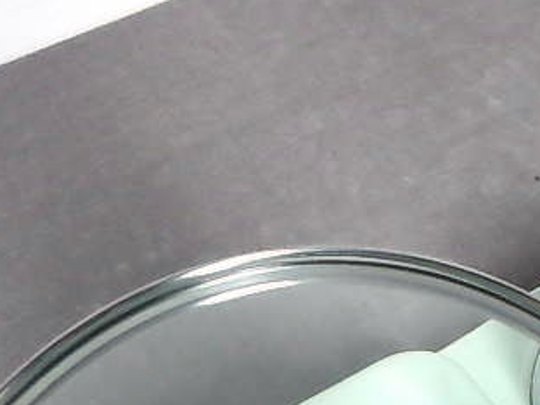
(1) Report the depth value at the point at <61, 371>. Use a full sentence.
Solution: Along the camera's viewing axis, the point at <61, 371> is 160 millimeters out.
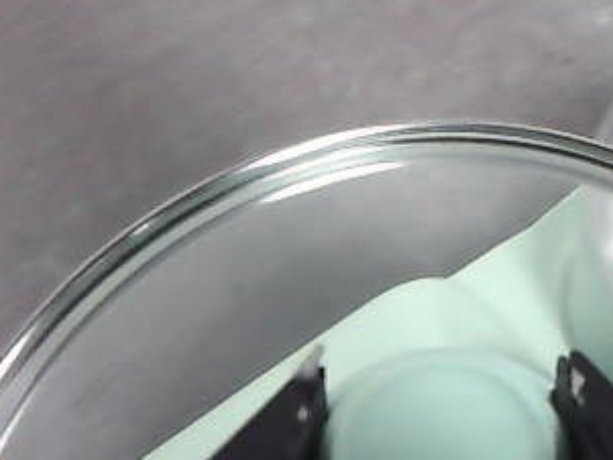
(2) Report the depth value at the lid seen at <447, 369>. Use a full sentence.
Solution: Along the camera's viewing axis, the lid seen at <447, 369> is 108 millimeters out.
